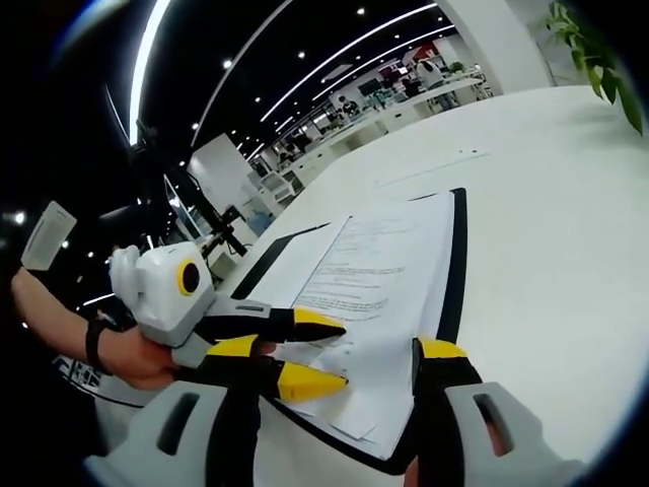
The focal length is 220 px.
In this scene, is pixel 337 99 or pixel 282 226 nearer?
pixel 282 226

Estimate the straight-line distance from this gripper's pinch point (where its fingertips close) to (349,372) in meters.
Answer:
0.039

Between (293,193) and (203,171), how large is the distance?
2.356 meters

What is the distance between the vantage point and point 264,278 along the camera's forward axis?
42.2cm

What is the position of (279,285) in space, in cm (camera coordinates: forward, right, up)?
(34.9, -8.9, -6.2)

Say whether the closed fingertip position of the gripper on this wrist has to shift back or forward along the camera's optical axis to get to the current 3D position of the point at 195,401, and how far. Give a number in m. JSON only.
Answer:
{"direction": "back", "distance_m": 0.079}

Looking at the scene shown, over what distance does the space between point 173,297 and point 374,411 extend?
0.509ft

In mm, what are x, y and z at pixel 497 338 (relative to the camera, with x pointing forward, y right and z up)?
(105, 113, -62)

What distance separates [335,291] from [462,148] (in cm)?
37.8

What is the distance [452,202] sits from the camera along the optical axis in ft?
0.779

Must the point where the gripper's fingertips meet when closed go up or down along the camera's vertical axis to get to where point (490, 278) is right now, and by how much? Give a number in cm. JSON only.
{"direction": "up", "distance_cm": 3.7}

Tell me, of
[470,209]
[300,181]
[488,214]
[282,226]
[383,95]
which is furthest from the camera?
[383,95]

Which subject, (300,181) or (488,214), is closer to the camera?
(488,214)

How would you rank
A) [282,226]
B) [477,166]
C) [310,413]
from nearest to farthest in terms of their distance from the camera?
[310,413] < [477,166] < [282,226]

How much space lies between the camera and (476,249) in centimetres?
17.3

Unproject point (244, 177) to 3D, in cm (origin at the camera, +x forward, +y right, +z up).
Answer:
(422.5, -190.4, 155.8)

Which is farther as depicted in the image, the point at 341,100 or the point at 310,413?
the point at 341,100

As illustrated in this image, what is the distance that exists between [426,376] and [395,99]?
364.4 cm

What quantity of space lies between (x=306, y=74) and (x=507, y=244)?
562.4cm

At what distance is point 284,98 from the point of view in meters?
4.351

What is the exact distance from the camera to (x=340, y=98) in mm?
4666

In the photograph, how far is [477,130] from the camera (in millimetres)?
370

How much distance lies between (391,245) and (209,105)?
4020mm

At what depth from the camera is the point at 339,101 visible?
4.698 metres

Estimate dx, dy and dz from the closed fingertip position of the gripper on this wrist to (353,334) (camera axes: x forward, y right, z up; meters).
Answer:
(0.051, 0.014, -0.013)

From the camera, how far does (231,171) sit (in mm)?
4162

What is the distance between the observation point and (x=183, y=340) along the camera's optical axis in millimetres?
122
